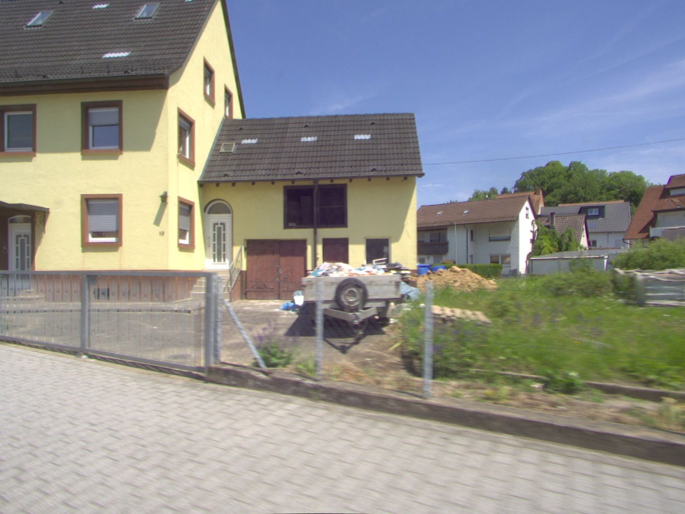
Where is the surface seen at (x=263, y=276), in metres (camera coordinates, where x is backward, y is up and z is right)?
(-15.55, -0.69, -2.95)

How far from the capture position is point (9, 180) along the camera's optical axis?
13.1 m

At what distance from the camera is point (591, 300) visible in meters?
9.48

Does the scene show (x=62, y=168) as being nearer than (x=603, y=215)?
Yes

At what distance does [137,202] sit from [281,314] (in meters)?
5.83

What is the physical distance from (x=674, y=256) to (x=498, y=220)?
33232 millimetres

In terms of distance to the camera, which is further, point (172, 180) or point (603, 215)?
point (603, 215)

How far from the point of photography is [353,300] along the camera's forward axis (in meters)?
7.90

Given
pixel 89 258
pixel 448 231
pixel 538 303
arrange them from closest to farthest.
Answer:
pixel 538 303 → pixel 89 258 → pixel 448 231

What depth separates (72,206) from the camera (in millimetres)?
12952

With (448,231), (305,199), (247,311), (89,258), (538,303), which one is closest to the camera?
(538,303)

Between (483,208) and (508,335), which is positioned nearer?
(508,335)

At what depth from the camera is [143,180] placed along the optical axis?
1287 cm

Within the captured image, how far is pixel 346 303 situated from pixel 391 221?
782 cm

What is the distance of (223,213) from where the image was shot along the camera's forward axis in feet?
51.8

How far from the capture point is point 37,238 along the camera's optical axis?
42.4 feet

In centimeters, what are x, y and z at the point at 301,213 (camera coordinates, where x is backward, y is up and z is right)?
(-2040, 205, -203)

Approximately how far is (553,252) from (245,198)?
44.3 metres

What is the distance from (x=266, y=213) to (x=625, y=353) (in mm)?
12452

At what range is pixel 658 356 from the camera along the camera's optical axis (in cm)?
470

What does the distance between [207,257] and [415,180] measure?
8191 mm

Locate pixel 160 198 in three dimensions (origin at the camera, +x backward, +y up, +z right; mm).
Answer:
(-12830, 1755, -5666)

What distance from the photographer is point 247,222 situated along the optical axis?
15.5 metres
